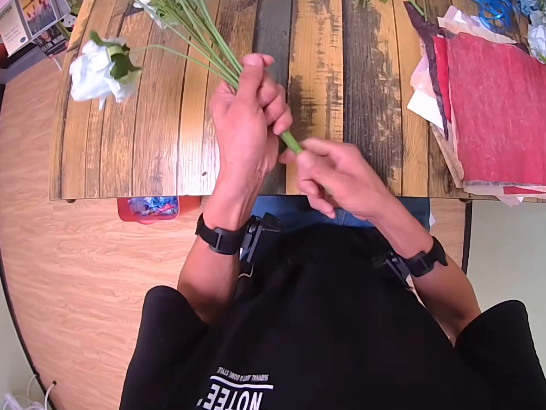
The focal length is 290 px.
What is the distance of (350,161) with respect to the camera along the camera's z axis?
0.31 meters

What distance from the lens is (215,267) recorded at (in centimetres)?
34.3

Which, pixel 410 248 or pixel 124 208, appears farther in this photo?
pixel 124 208

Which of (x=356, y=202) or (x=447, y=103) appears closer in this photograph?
(x=356, y=202)

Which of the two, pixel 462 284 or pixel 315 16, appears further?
pixel 315 16

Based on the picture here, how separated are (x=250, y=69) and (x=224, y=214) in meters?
0.15

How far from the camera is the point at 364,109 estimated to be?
377 mm

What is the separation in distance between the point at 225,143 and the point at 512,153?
0.43 m

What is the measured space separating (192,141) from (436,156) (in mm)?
363

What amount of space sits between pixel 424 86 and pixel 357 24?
14.4 centimetres

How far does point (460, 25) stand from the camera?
341 millimetres

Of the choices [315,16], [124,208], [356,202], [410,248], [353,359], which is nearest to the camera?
[353,359]

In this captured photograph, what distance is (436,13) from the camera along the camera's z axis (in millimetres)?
349

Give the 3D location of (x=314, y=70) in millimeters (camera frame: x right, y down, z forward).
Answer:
(55, -197, 383)

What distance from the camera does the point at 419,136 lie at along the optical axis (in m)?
0.37

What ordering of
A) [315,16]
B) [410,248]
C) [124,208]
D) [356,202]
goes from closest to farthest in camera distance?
[356,202] < [410,248] < [315,16] < [124,208]

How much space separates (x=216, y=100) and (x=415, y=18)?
356 mm

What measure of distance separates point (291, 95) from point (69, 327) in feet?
6.14

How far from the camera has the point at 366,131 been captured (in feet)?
1.24

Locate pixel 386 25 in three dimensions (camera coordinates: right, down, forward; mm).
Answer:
(167, -288, 363)

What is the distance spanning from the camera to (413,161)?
0.37m

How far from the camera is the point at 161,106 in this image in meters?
0.41

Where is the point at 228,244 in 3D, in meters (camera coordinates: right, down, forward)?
(-0.052, 0.045, 0.332)
